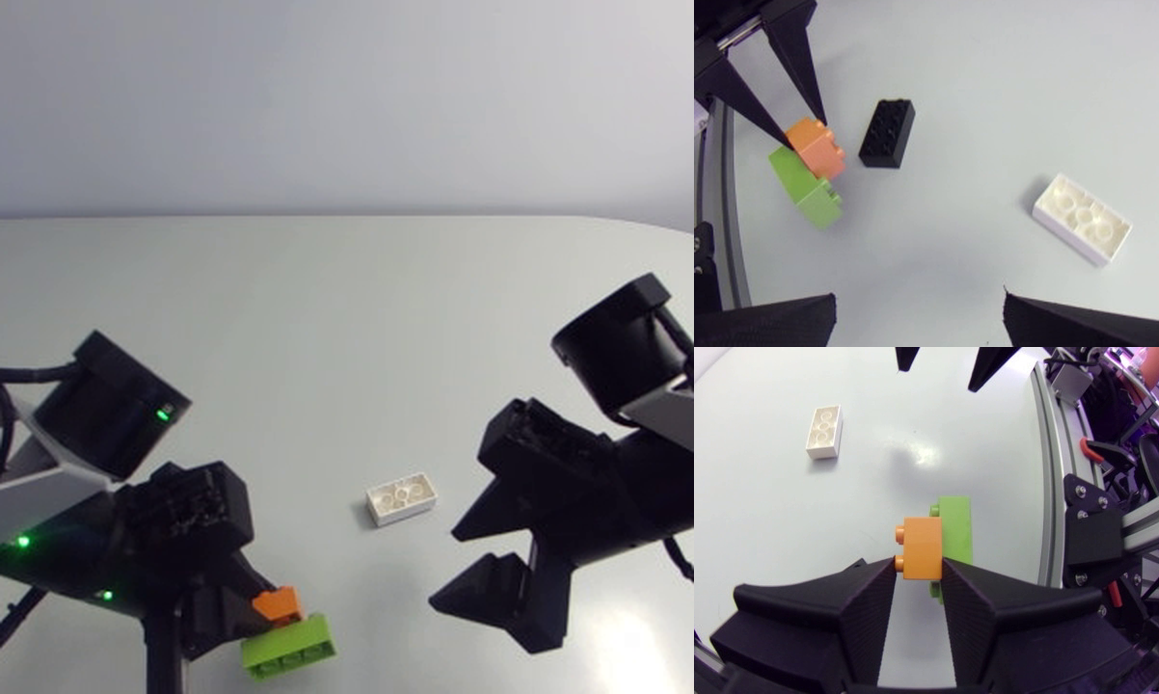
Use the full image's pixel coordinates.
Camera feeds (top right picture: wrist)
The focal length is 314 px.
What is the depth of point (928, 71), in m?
0.299
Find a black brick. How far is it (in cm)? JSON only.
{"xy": [886, 135], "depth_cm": 25.0}
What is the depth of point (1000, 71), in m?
0.279
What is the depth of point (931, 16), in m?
0.350
